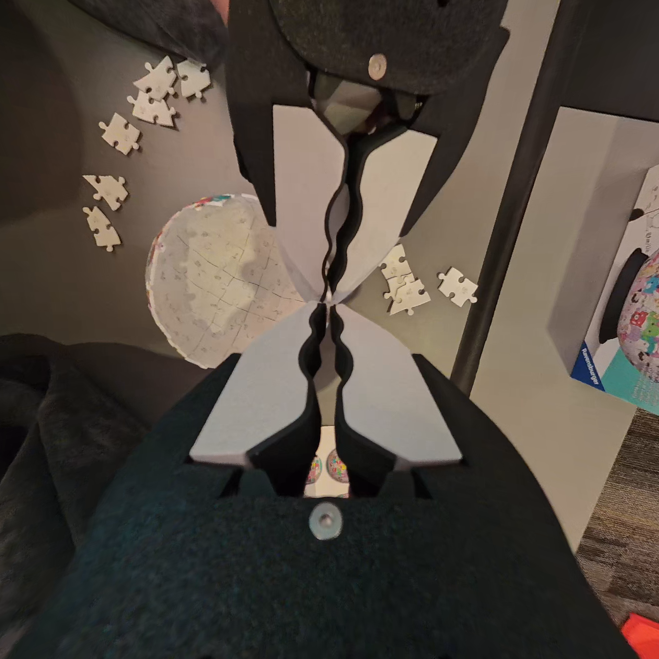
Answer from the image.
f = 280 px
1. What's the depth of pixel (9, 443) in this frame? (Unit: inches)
~9.1 in.
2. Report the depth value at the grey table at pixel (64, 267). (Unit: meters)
~0.290 m.
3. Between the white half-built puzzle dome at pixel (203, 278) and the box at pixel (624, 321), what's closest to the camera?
The white half-built puzzle dome.
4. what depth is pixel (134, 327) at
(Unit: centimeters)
~29.6 cm.
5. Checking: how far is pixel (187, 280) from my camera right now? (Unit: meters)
~0.181 m.
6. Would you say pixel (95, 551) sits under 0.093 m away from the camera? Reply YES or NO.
YES.
